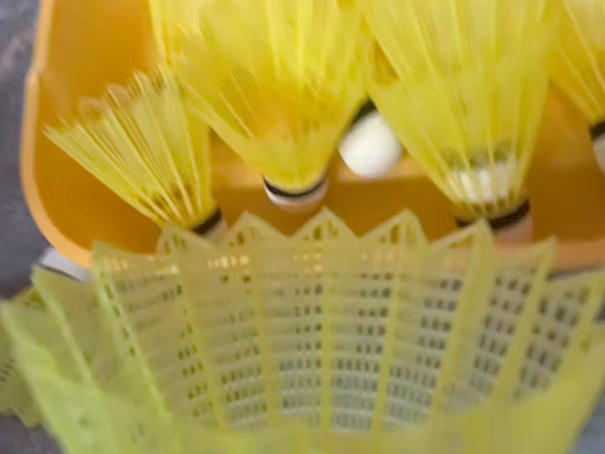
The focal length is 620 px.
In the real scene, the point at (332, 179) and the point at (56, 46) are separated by 12.1 cm, point to point.
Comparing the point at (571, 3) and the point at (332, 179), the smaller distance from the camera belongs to the point at (571, 3).
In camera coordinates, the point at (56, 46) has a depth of 25.4 cm.
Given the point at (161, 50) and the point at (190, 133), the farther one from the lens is the point at (161, 50).
